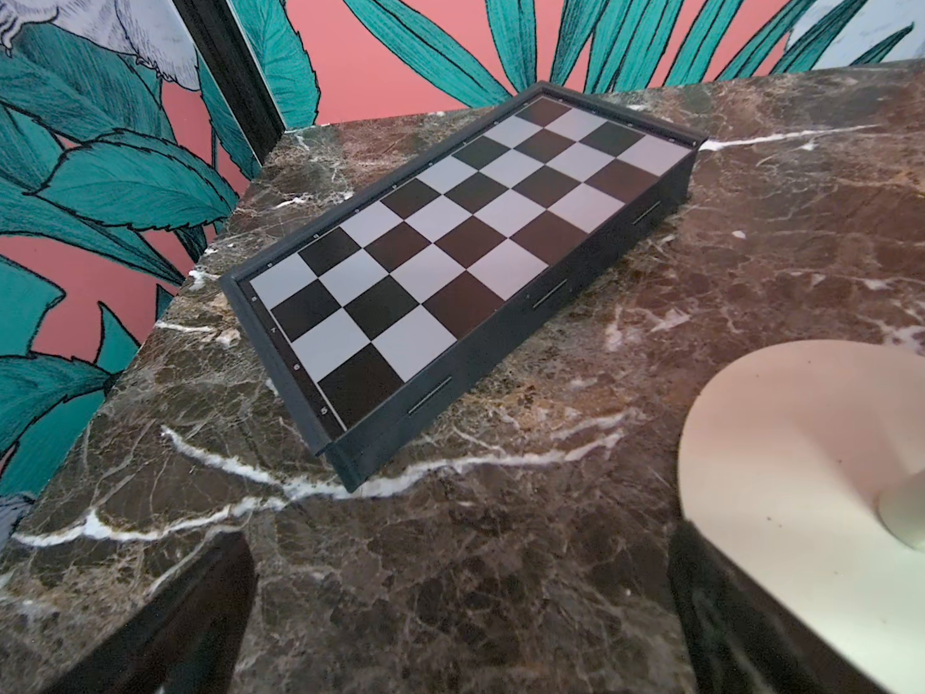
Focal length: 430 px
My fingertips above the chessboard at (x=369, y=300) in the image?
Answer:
no
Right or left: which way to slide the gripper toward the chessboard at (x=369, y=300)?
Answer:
left
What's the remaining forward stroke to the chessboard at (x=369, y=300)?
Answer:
around 12.1 centimetres
